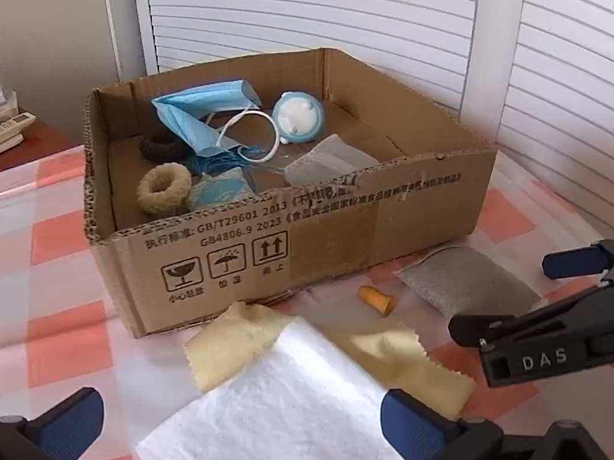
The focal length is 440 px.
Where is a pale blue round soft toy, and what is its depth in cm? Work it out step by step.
Pixel: (298, 116)
Endpoints: (272, 117), (324, 117)
Size in the image = 324 - 272 = 52 px
Actual size ≈ 4.3 cm
Depth = focal length × actual size / size in the image = 440 × 4.3 / 52 = 36.4 cm
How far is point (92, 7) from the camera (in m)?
0.783
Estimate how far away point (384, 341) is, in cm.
21.8
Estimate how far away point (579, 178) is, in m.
0.366
